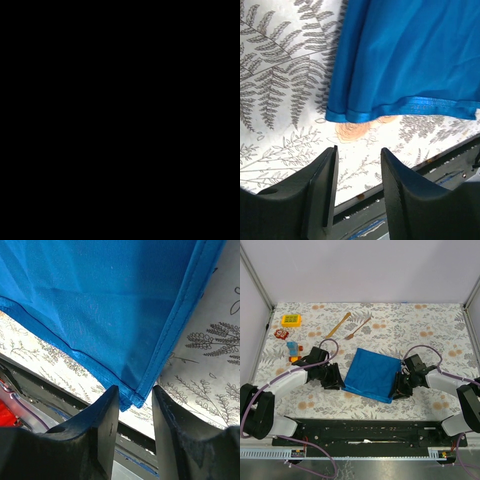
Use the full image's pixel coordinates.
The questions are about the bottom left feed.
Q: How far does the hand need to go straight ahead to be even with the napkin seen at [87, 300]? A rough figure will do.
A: Along where the gripper points, the separation between its tips and the napkin seen at [87, 300] is 3 cm.
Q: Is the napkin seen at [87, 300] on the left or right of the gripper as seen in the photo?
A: Relative to the gripper, the napkin seen at [87, 300] is on the left.
